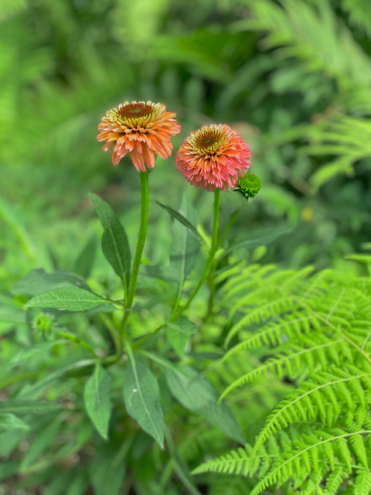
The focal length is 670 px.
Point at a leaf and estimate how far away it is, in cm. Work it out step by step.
Position in the image: (114, 240)
Endpoints: (94, 194), (127, 289)
Span in pixels = √((127 − 94)² + (289 − 194)²) = 101 px
Physical span ≈ 9.3 cm
Distance from the camera = focal length × physical span / span in pixels = 670 × 9.3 / 101 = 61.7 cm
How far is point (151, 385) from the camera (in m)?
0.63
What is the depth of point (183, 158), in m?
0.55
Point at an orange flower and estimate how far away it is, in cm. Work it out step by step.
Position in the image: (138, 132)
Endpoints: (98, 134), (179, 131)
Span in pixels = √((179 − 98)² + (134 − 131)²) = 81 px
Physical span ≈ 6.4 cm
Distance from the camera = focal length × physical span / span in pixels = 670 × 6.4 / 81 = 52.9 cm
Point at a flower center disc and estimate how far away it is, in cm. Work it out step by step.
Position in the image: (135, 110)
Endpoints: (119, 113), (151, 108)
Span in pixels = √((151 − 119)² + (113 − 108)²) = 32 px
Physical span ≈ 2.6 cm
Distance from the camera = focal length × physical span / span in pixels = 670 × 2.6 / 32 = 54.4 cm
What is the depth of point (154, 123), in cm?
53.2
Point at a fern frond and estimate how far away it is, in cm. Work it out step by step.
Position in the image: (297, 360)
Endpoints: (222, 393), (348, 345)
Span in pixels = √((348 − 222)² + (393 − 345)²) = 135 px
Physical span ≈ 12.6 cm
Distance from the camera = focal length × physical span / span in pixels = 670 × 12.6 / 135 = 62.5 cm
